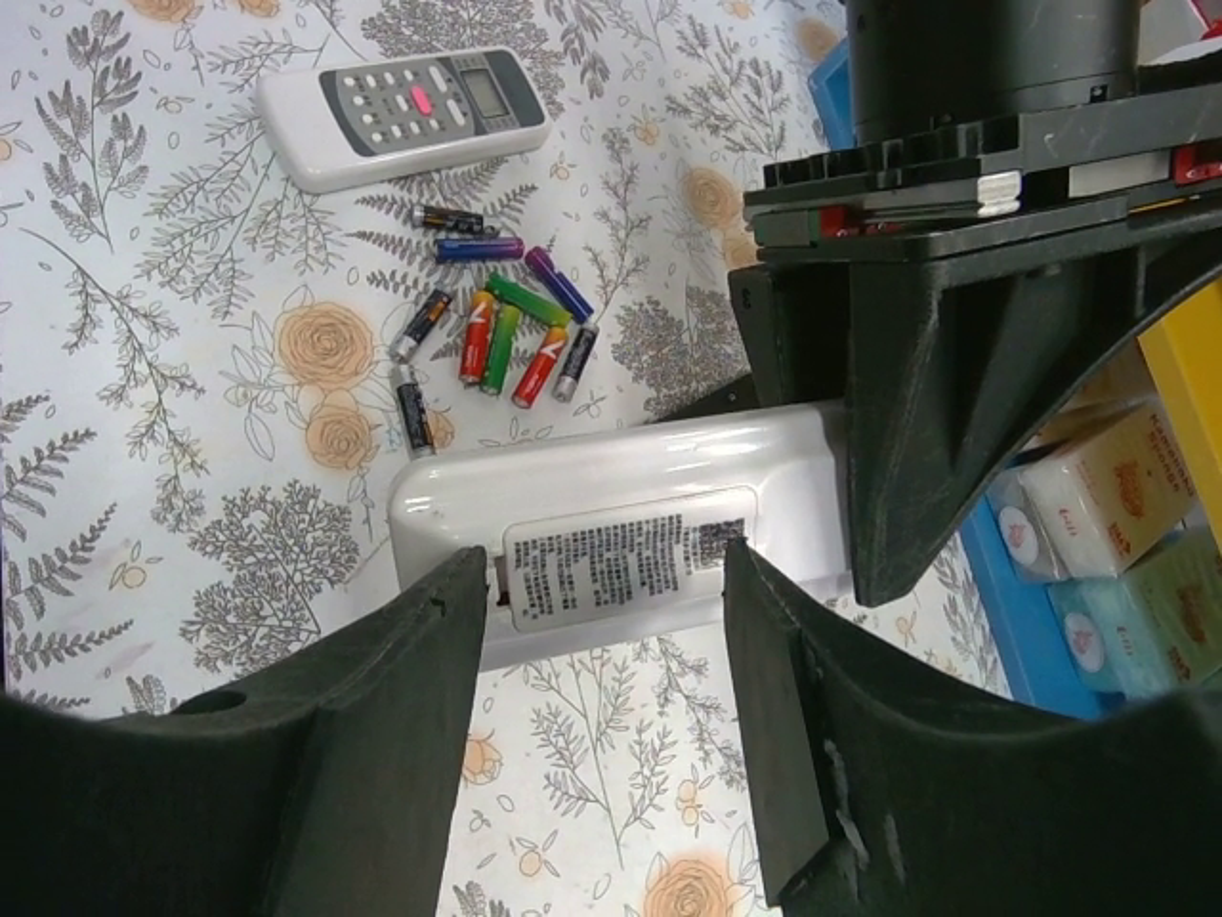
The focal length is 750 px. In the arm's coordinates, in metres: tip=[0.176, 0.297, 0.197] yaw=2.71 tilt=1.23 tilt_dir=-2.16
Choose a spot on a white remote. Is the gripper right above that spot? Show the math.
White remote: at (371, 123)
Where the gripper would land: (587, 570)
Gap right in the image ~ -0.048 m
Gap up in the image ~ 0.224 m
Image right, in the arm's axes = (cos(yaw), sin(yaw)) = (cos(2.71), sin(2.71)) = (-0.908, 0.418)
Image up, in the arm's axes = (-sin(yaw), cos(yaw)) = (-0.418, -0.908)
Move = gap right * image right + gap up * image up = -0.048 * (-0.908, 0.418) + 0.224 * (-0.418, -0.908) = (-0.050, -0.223) m
New position = tip + move = (0.176, 0.297) + (-0.050, -0.223) = (0.126, 0.074) m
Length of the move = sqrt((-0.050)**2 + (-0.223)**2) = 0.229 m
Lined up (within 0.02 m)? 0.229 >= 0.02, so no
